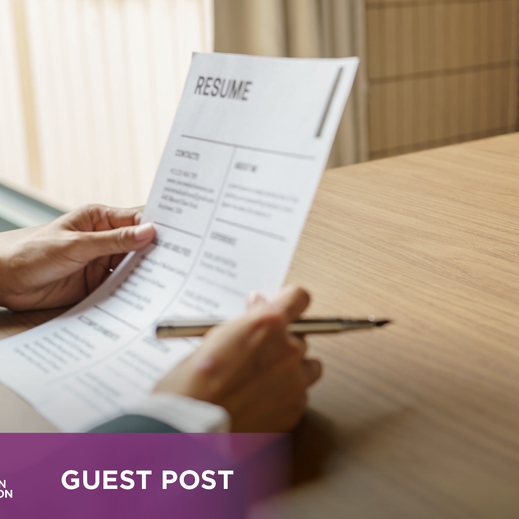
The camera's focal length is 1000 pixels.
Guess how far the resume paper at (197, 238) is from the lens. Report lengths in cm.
about 63.1 centimeters
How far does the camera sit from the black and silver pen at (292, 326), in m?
about 0.573 meters
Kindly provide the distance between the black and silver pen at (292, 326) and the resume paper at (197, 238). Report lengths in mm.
about 101 millimeters
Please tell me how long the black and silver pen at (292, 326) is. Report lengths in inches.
about 5.3 inches
